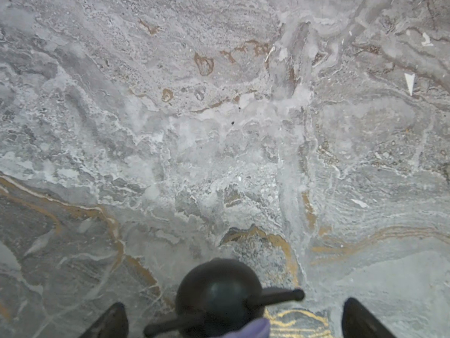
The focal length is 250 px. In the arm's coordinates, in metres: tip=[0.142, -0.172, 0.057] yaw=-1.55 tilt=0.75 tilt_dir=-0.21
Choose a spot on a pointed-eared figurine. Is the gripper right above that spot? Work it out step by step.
Pointed-eared figurine: at (216, 294)
Spot straight below the gripper: (231, 305)
Offset right in the picture ≈ -0.006 m
Offset up in the picture ≈ 0.004 m
Picture right, in the arm's axes = (cos(yaw), sin(yaw)) = (cos(-1.55), sin(-1.55)) = (0.021, -1.000)
Picture up, in the arm's axes = (-sin(yaw), cos(yaw)) = (1.000, 0.021)
Move = offset right × picture right + offset up × picture up = -0.006 × (0.021, -1.000) + 0.004 × (1.000, 0.021) = (0.004, 0.006) m
Goal = tip + move = (0.142, -0.172) + (0.004, 0.006) = (0.146, -0.166) m
Distance to move = √(0.004² + 0.006²) = 0.007 m
Lined up (within 0.02 m)? 0.007 < 0.02, so yes
